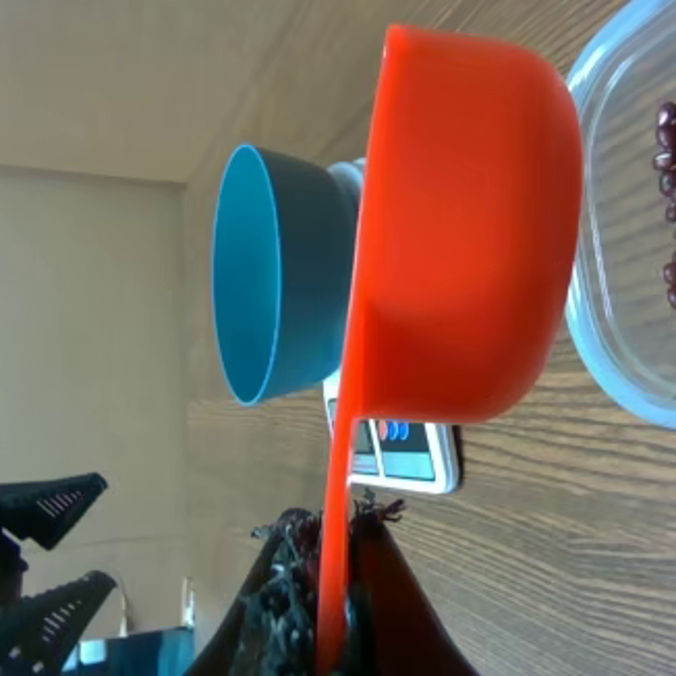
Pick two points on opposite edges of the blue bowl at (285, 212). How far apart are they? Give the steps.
Physical size ≈ 14.1 cm
Edges: (268, 397), (292, 158)
Apparent size = √((292 - 268)² + (397 - 158)²) = 240 px
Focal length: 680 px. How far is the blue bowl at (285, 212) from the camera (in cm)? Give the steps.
Distance = focal length × physical size / apparent size = 680 × 14.1 / 240 = 40.0 cm
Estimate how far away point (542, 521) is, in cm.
32.3
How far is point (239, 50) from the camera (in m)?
0.729
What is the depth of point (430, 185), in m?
0.096
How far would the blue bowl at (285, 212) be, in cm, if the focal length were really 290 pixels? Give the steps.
Distance = focal length × physical size / apparent size = 290 × 14.1 / 240 = 17.0 cm
